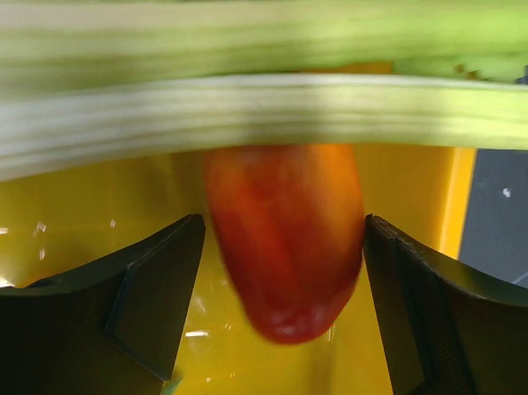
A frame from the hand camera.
the orange-red tomato at (286, 203) fingertip range: 45 millimetres
distance from camera to the yellow bin at (64, 219): 136 millimetres
lateral move to align with the yellow bin at (64, 219): left by 85 millimetres
